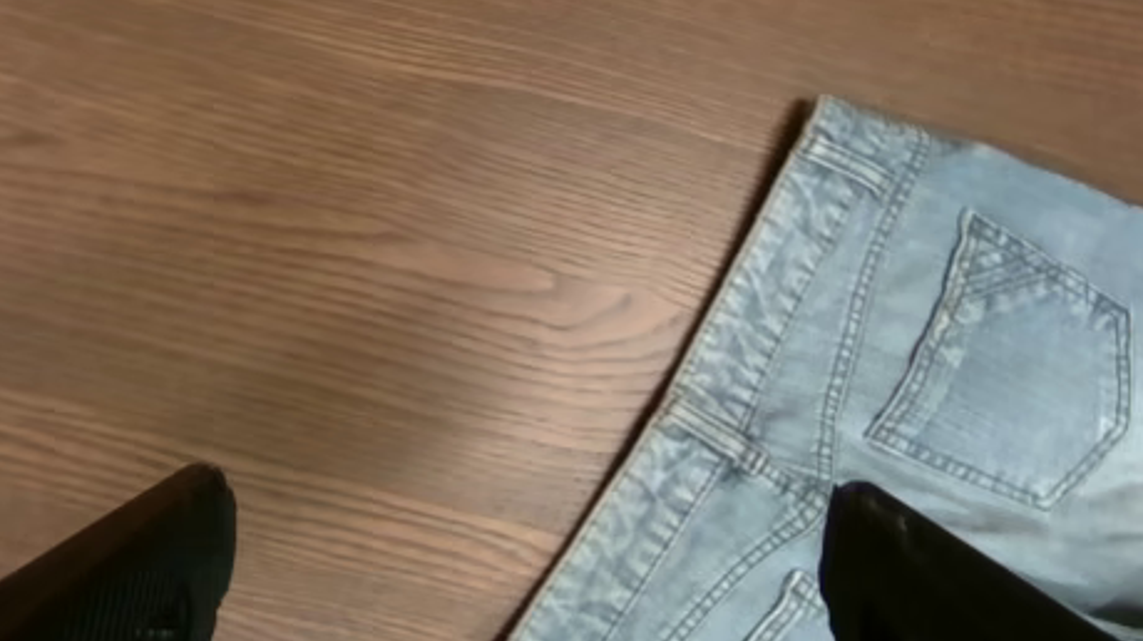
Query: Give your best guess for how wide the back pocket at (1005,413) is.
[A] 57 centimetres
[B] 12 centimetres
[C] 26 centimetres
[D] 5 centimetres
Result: B
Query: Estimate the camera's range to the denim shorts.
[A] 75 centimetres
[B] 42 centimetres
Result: B
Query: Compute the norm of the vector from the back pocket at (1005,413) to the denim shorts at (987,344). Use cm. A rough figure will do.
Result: 4 centimetres.
